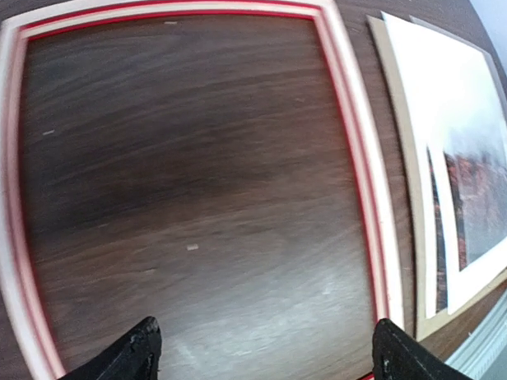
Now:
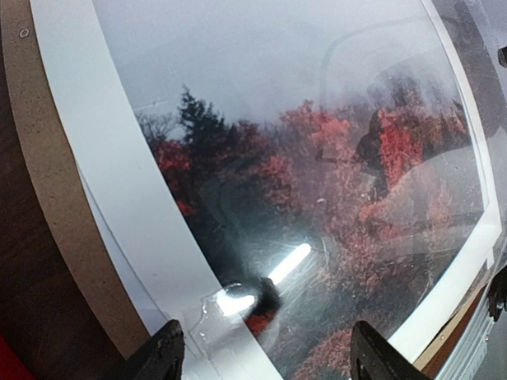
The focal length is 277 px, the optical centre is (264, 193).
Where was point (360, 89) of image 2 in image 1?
[472, 152]
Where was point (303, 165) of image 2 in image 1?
[457, 172]
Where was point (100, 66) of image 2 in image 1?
[419, 120]
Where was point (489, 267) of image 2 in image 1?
out of view
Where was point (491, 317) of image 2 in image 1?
out of view
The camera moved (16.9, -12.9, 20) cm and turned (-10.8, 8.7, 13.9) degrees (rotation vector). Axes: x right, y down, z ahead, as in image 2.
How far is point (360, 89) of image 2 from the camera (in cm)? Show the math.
Match in image 1: (472, 152)
Lens distortion: too large to triangulate
Depth: about 13.8 cm
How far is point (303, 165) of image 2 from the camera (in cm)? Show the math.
Match in image 1: (457, 172)
Lens distortion: too large to triangulate
Depth: about 12.1 cm
